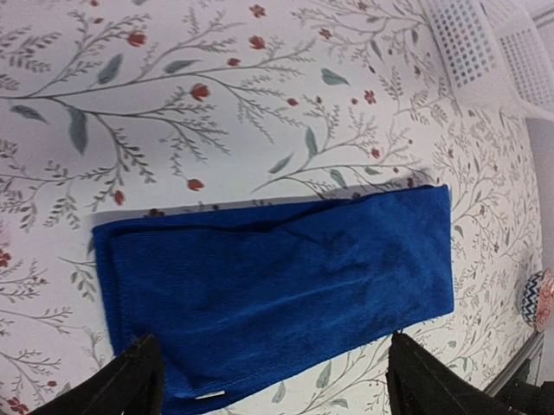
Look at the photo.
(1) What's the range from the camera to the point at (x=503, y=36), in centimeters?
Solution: ~41.2 centimeters
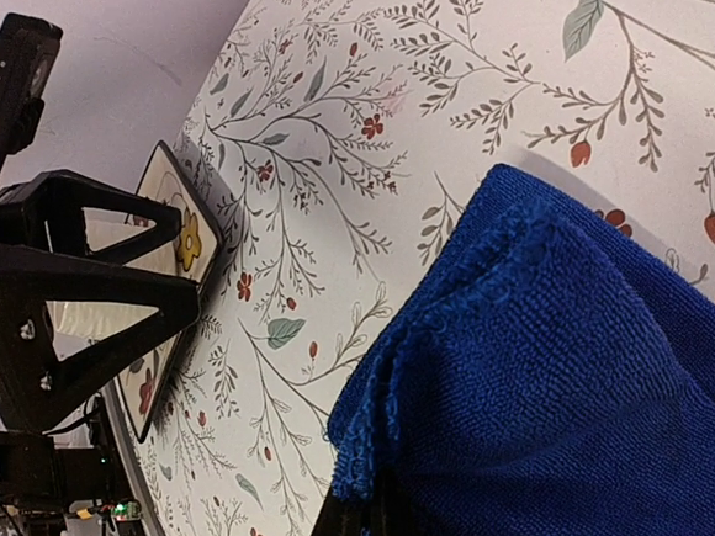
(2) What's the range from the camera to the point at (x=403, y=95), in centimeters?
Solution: ~19.7 centimeters
